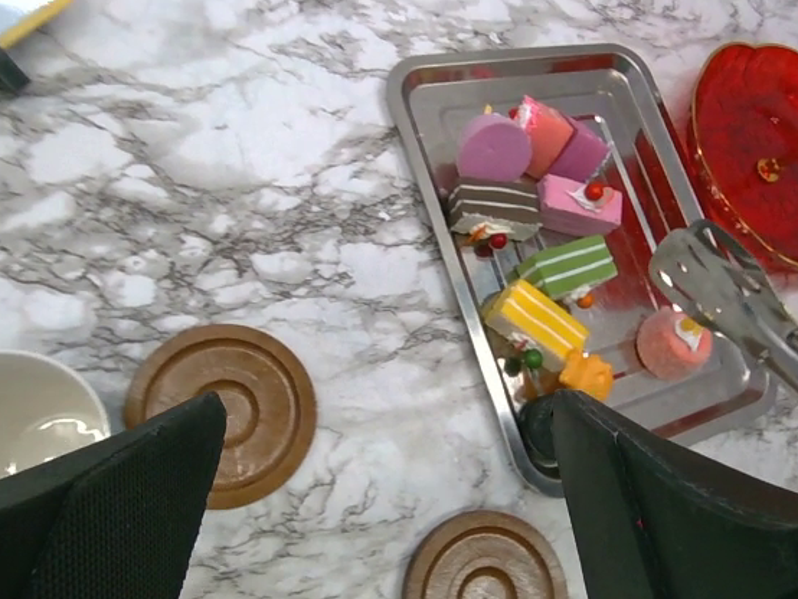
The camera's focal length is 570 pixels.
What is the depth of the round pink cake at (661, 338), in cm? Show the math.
Real span ≈ 5.3 cm
Edge pixels: (640, 324), (700, 366)
Span in the image = sqrt((700 - 640)^2 + (366 - 324)^2) = 73 px
Distance = focal length * real span / span in the image = 570 * 5.3 / 73 = 41.4 cm
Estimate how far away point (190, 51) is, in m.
0.40
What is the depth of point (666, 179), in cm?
49.4
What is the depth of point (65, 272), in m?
0.34
